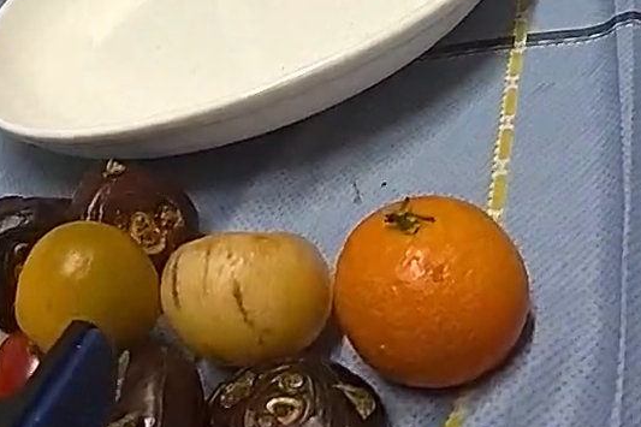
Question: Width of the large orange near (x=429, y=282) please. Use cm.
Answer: Approximately 4.2 centimetres.

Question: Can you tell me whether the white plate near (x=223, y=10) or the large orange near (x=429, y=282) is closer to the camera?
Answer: The large orange.

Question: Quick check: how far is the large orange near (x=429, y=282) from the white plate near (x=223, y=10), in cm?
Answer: Approximately 21.7 centimetres.

